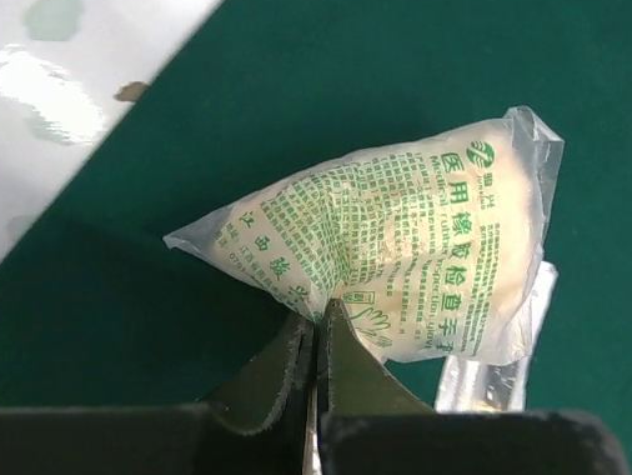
In the actual world, the spot at (271, 210) is how far from the cloth seen at (592, 71)? No need to be exact. Reply in plain English. Answer: Roughly 18 centimeters in a straight line.
From where this photo was taken, how far away is the cloth seen at (592, 71)? No need to be exact. Reply in plain English. Answer: It's about 22 centimeters away.
Between the spot at (118, 286) and the spot at (371, 239), how far is it? No need to be exact. Reply in plain English. Answer: Looks like 7 centimeters.
Say how far the spot at (61, 154) is from the spot at (613, 85). No need to be exact. Reply in plain English. Answer: Close to 24 centimeters.
How far off is the spot at (135, 244) from whoever took this picture? No need to be exact. Reply in plain English. Answer: Close to 15 centimeters.
Give me the range from the camera to the spot at (371, 239). No need to be exact. Reply in plain English. Answer: Maybe 14 centimeters.
Give me the depth of the spot at (285, 186). No need to be exact. Reply in plain English. Answer: The depth is 14 centimeters.
how far away is the spot at (118, 286) from the camera in this shot
No need to be exact. Reply in plain English. Answer: I'd say 15 centimeters.
